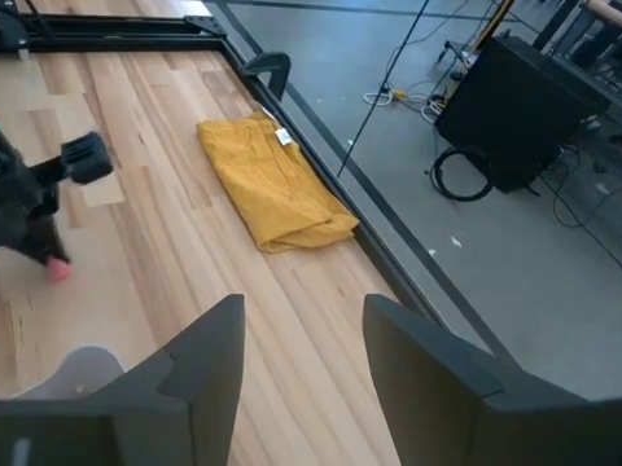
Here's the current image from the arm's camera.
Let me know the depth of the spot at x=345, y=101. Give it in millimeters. approx. 2480 mm
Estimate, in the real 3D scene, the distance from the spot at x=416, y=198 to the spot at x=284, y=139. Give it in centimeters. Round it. approx. 161 cm
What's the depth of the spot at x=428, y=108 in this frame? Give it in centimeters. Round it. approx. 272 cm
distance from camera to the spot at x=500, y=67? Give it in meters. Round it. approx. 2.20 m
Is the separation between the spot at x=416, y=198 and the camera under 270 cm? yes
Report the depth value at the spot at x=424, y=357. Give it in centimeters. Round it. approx. 8 cm
